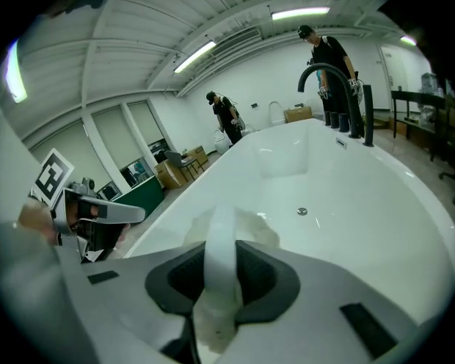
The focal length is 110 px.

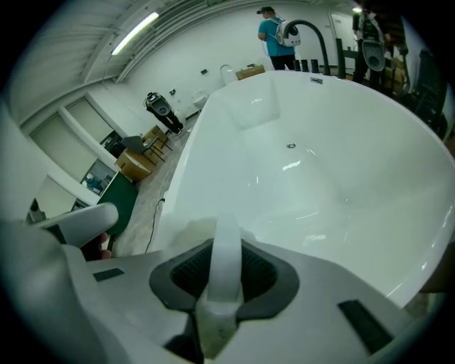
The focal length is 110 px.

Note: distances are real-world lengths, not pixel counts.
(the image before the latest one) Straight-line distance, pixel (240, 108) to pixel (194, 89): 5.8 feet.
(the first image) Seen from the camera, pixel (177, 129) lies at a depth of 10.0 feet.
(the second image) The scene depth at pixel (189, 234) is 0.5 feet.
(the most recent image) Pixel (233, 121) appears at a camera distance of 3.3 feet.
